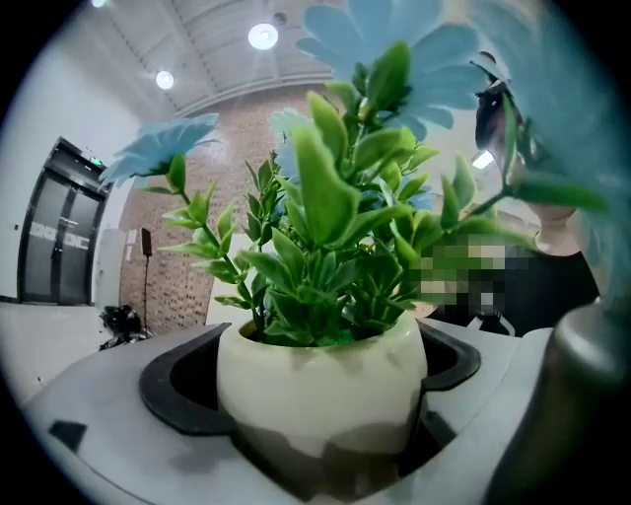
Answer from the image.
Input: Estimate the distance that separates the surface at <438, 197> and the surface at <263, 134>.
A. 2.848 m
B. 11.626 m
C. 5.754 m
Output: A
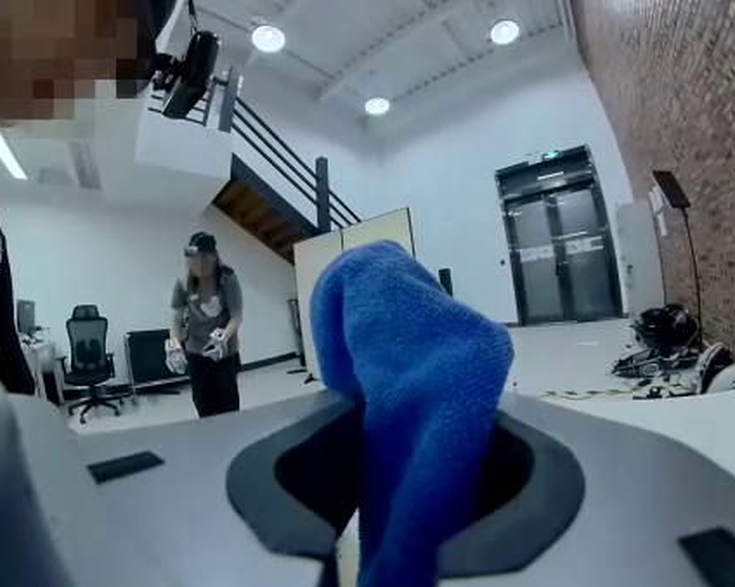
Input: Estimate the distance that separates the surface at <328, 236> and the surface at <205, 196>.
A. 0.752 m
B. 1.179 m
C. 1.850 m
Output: C
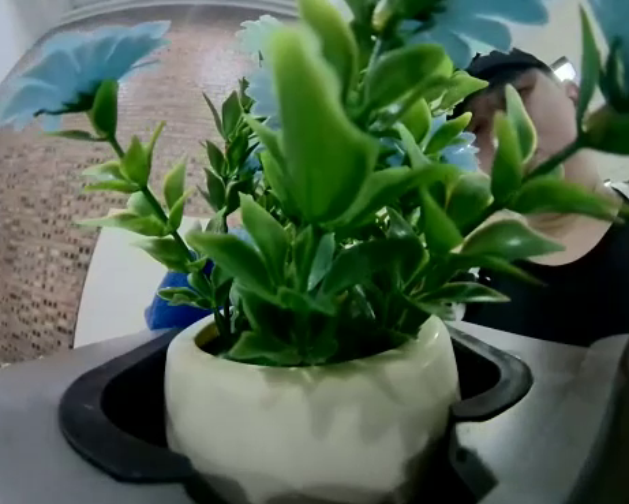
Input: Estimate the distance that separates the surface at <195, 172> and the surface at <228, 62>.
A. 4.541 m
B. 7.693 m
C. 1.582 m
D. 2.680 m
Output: C
